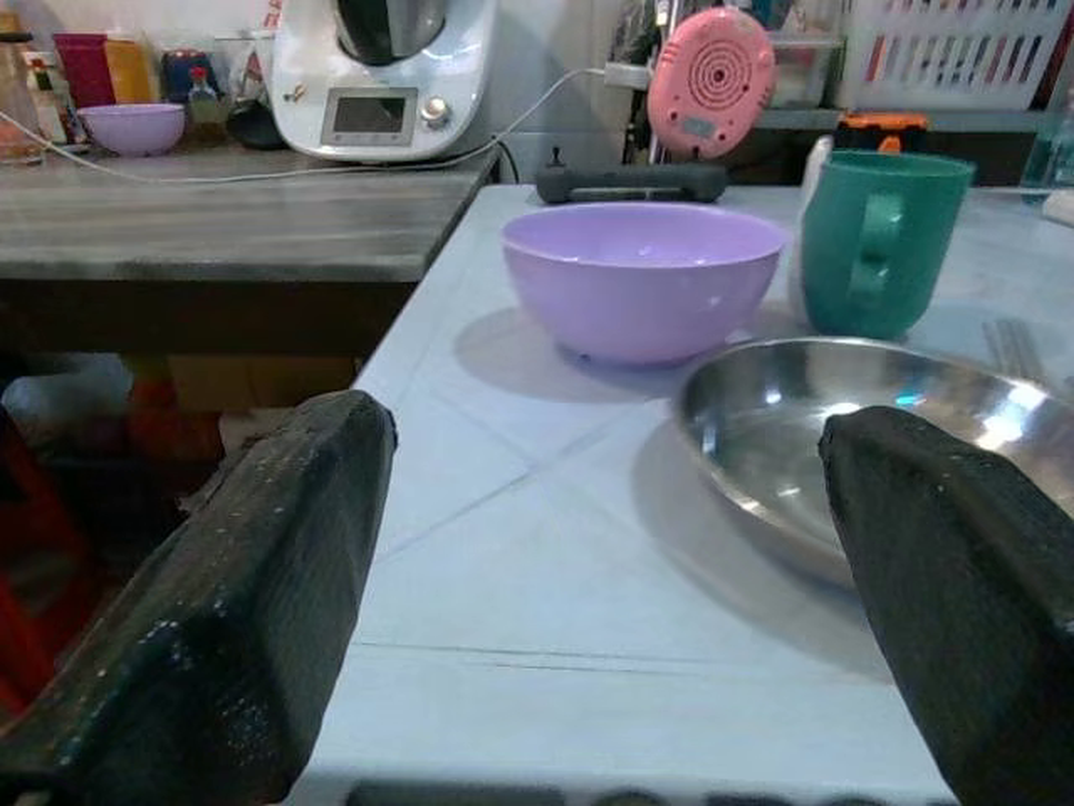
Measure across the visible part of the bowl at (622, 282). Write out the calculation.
Real span ≈ 12.0 cm
Edges: (514, 282), (769, 282)
Apparent span = 769 - 514 = 255 px
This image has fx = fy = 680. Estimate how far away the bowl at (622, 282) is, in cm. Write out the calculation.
Depth = focal length * real span / apparent span = 680 * 12.0 / 255 = 32.0 cm
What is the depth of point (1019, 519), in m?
0.066
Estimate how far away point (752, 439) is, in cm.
27.9
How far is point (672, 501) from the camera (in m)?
0.251
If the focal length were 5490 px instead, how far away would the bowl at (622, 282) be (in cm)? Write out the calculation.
Depth = focal length * real span / apparent span = 5490 * 12.0 / 255 = 258.4 cm
